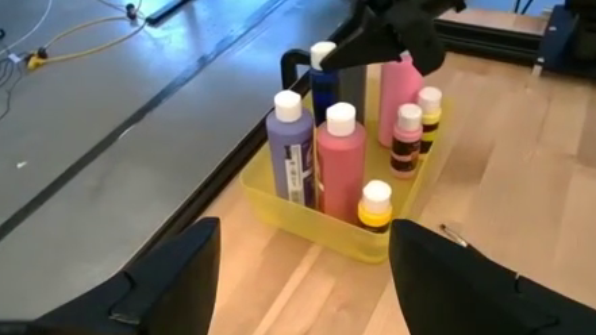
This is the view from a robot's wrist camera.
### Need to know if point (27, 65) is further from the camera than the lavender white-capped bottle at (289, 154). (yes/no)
yes

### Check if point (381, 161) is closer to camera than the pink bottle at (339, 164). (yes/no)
no

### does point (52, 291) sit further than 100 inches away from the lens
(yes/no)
no

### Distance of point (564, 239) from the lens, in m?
0.500 meters

